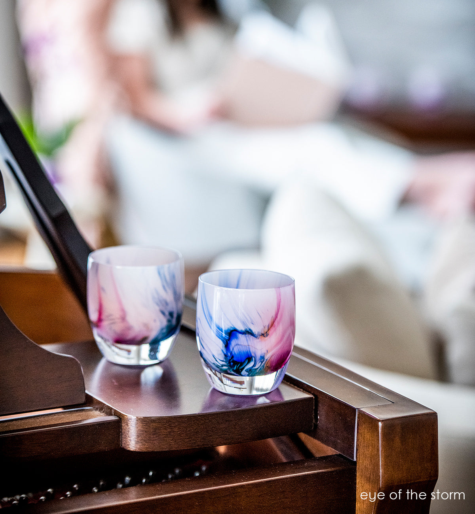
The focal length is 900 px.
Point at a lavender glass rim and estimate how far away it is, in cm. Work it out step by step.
Location: (138, 246)
Opposite edges: (87, 257), (182, 255)
Span in pixels = sqrt((182 - 87)^2 + (257 - 255)^2) = 95 px
Actual span ≈ 7.2 cm
Depth = focal length * actual span / span in pixels = 900 * 7.2 / 95 = 68.2 cm
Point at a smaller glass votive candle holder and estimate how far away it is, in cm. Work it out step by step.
Location: (245, 329)
Opposite edges: (244, 394), (245, 269)
Span in pixels = sqrt((245 - 244)^2 + (394 - 269)^2) = 125 px
Actual span ≈ 8.2 cm
Depth = focal length * actual span / span in pixels = 900 * 8.2 / 125 = 59.0 cm
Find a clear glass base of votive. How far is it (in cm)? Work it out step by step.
Location: (243, 381)
Opposite edges: (206, 377), (279, 383)
Span in pixels = sqrt((279 - 206)^2 + (383 - 377)^2) = 73 px
Actual span ≈ 4.9 cm
Depth = focal length * actual span / span in pixels = 900 * 4.9 / 73 = 60.4 cm
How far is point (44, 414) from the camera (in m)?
0.57
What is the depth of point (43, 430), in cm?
55.0
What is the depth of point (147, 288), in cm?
63.2
